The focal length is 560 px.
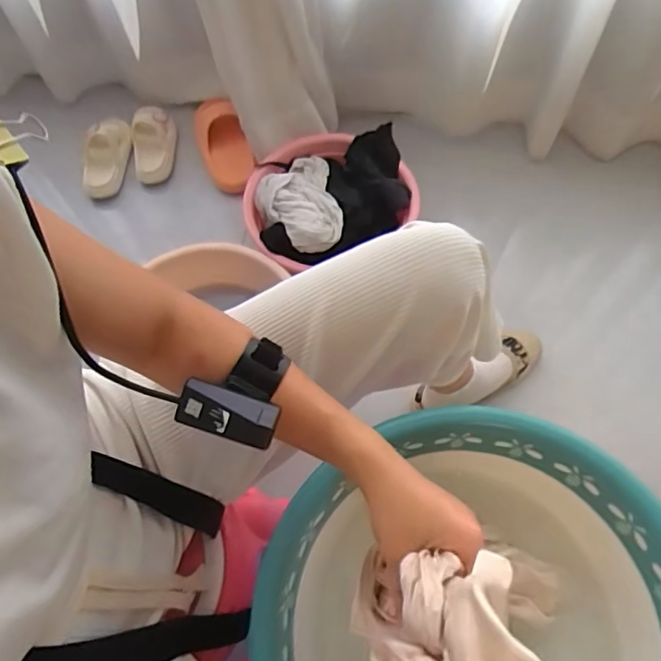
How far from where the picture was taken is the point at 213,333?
16.36 inches

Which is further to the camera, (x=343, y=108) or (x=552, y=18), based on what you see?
(x=343, y=108)

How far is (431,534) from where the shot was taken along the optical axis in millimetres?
384

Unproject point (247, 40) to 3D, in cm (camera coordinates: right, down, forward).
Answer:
(-13.4, -46.8, 89.6)

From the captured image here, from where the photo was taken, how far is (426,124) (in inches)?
46.86

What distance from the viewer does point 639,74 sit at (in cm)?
101.5

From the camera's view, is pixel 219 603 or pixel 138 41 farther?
pixel 138 41

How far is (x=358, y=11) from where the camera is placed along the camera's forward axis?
98.3cm

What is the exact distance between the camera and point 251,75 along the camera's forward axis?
95.9 centimetres

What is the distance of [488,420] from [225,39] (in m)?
0.75

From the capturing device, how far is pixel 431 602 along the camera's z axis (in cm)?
32.4

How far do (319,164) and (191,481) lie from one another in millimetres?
682

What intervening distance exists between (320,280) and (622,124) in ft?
2.92

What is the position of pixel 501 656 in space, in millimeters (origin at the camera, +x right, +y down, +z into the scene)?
(73, 139, 237)

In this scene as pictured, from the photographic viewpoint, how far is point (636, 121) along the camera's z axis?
42.61 inches

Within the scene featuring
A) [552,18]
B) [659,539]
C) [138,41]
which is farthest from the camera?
[138,41]

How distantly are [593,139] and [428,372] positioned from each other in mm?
818

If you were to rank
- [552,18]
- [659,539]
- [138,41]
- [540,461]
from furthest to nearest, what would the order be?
[138,41], [552,18], [540,461], [659,539]

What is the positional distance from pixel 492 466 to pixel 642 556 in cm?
14.9

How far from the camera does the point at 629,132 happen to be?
109.8 centimetres

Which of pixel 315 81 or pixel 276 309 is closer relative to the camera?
pixel 276 309

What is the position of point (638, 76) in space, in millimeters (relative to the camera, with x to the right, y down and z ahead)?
(564, -466, 1017)

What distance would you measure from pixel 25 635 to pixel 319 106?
92.5cm
